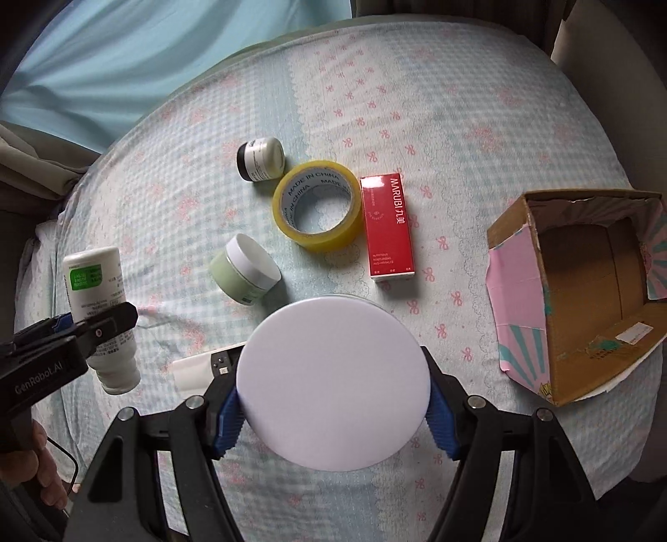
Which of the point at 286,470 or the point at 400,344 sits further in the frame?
the point at 286,470

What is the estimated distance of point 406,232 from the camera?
0.752 feet

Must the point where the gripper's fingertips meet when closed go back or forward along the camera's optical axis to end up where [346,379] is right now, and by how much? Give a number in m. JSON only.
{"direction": "back", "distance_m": 0.043}

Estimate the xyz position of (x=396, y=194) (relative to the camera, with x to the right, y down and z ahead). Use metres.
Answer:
(0.061, -0.088, 0.233)

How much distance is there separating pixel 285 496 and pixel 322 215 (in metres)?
0.391

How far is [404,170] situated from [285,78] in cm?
26.5

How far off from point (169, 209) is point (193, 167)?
7.8cm

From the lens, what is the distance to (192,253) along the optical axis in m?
0.319

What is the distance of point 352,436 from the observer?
81 millimetres

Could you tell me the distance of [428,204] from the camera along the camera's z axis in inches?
10.28

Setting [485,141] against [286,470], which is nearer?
[485,141]

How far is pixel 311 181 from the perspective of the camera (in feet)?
0.903

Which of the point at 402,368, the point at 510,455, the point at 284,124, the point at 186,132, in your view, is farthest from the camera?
the point at 186,132

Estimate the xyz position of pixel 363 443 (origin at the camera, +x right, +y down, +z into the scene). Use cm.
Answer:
(1.1, 5.9, 8.1)

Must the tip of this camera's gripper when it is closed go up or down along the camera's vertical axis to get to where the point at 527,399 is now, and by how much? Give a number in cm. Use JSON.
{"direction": "down", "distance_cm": 10.2}

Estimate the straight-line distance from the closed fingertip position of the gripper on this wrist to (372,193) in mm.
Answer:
171

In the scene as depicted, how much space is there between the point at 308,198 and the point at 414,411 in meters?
0.264

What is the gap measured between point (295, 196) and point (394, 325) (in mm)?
236

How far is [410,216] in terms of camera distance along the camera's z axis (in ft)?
0.868

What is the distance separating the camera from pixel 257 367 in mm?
90

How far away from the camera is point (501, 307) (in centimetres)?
21.6

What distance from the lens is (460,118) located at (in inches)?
10.02

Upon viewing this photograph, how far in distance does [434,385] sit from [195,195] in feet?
1.261

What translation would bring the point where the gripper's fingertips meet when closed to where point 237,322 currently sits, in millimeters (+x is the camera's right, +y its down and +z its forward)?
(-120, 11, 169)

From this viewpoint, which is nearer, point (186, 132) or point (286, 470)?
point (286, 470)

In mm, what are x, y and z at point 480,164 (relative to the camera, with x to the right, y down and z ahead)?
(177, -145, 248)

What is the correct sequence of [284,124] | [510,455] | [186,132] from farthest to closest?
1. [186,132]
2. [284,124]
3. [510,455]
